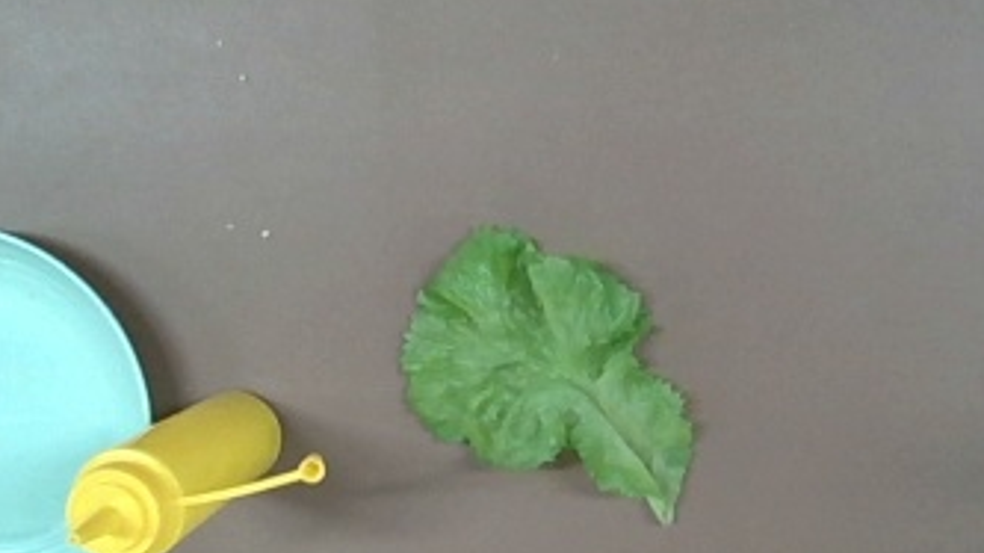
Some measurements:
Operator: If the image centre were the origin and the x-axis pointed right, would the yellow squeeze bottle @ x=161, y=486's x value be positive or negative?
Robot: negative
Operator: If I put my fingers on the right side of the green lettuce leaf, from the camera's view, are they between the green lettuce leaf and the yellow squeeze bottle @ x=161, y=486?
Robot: no
